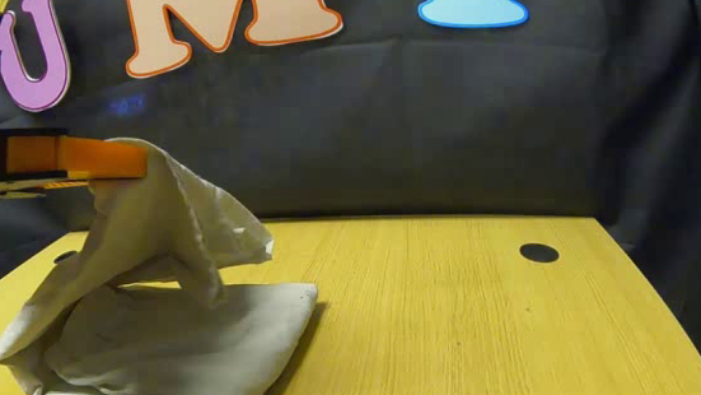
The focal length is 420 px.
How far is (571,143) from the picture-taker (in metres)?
0.562

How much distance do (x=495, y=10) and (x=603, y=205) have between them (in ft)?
1.264

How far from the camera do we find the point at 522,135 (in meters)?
0.577

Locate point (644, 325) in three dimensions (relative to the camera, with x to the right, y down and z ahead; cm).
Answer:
(32.7, 13.2, 34.6)

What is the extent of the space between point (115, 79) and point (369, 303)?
61.5cm

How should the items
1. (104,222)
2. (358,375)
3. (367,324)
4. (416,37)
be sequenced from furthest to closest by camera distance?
(416,37) → (367,324) → (358,375) → (104,222)

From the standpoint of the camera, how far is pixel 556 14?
492 mm

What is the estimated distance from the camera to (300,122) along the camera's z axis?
2.104ft

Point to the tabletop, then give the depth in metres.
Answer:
(473, 370), 0.323 metres

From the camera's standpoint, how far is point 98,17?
0.566 meters

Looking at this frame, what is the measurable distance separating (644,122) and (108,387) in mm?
803

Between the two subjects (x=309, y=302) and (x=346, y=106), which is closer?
(x=309, y=302)

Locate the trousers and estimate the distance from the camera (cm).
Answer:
(167,356), 32.4 cm

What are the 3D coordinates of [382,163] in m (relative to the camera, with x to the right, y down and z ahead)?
(0.050, -0.062, 0.649)

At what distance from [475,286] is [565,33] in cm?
43.7

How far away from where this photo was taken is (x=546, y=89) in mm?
539

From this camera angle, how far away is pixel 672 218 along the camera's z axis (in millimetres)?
564

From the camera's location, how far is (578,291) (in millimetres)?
425

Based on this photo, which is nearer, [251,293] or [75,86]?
[251,293]
